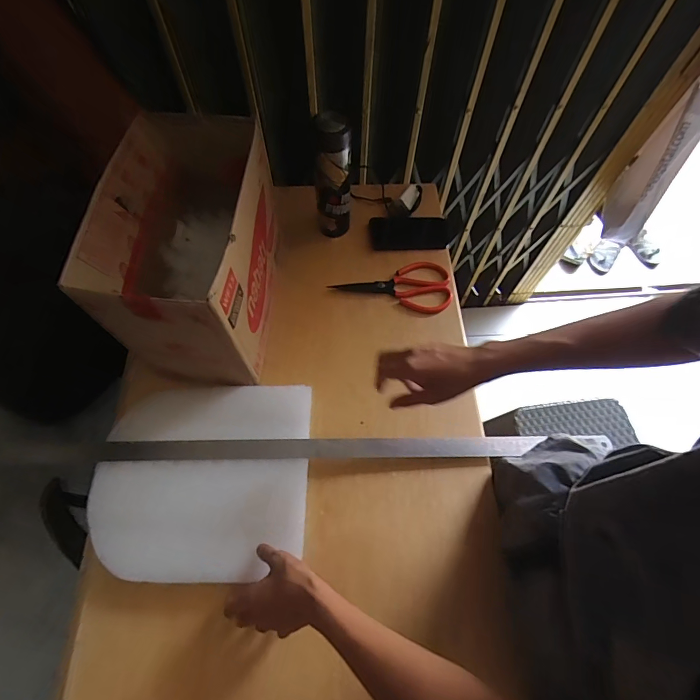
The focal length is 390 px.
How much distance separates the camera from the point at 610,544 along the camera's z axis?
29.2 cm

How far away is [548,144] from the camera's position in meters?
0.992

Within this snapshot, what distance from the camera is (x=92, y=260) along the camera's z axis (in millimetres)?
459

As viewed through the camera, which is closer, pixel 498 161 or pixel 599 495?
pixel 599 495

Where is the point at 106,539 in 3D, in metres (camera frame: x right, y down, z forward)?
(-0.311, 0.242, 0.498)

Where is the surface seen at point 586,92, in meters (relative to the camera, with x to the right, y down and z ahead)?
(0.528, -0.576, 0.870)

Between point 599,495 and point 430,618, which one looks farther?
point 430,618

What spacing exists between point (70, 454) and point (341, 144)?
2.027 ft

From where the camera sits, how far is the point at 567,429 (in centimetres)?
90.0

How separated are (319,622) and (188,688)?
0.217m

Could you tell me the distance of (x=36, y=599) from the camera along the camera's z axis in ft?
2.557

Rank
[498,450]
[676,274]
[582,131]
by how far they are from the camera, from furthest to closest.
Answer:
1. [676,274]
2. [582,131]
3. [498,450]

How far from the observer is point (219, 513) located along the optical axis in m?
0.533

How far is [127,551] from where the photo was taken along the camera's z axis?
19.52 inches

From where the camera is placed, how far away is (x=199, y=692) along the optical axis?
1.533 ft

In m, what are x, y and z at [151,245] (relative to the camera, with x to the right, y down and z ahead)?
(-0.293, -0.155, 0.575)

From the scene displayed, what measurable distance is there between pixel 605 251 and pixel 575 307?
311 millimetres

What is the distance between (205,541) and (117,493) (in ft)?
0.448

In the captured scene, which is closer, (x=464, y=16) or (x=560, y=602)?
(x=560, y=602)

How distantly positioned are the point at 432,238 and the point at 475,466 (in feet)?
2.779

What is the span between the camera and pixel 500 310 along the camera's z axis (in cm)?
162.7

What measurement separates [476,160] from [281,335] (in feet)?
2.402

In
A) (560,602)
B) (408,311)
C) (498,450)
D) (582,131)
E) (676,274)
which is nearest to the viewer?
(560,602)
